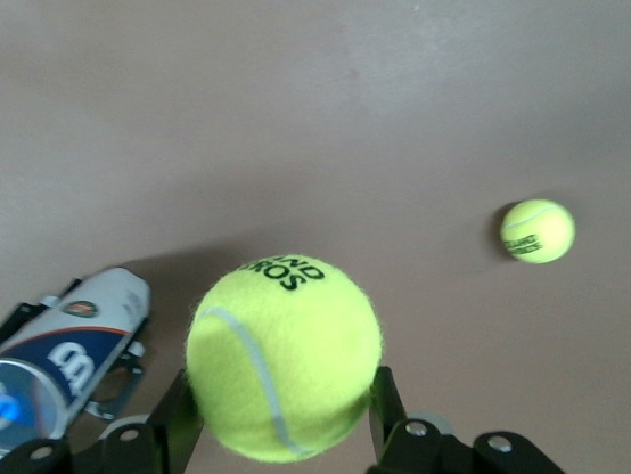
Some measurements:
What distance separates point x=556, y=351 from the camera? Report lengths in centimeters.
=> 54.2 cm
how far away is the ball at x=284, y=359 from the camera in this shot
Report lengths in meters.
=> 0.128 m
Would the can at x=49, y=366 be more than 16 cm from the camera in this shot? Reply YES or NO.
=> YES
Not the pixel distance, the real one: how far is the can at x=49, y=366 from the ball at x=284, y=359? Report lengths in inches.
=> 10.0 in
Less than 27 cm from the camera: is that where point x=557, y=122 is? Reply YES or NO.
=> NO
